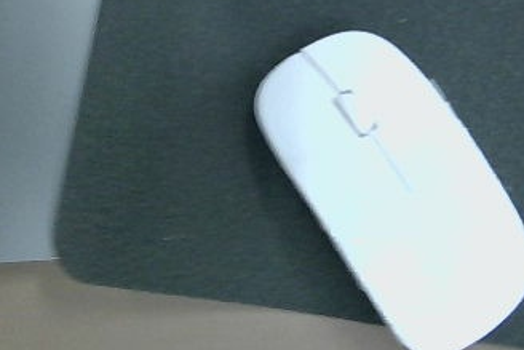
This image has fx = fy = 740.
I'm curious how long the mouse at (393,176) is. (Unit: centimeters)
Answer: 11.0 cm.
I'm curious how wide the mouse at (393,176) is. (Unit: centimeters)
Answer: 5.8 cm.
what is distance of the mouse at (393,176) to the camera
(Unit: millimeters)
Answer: 238 mm.
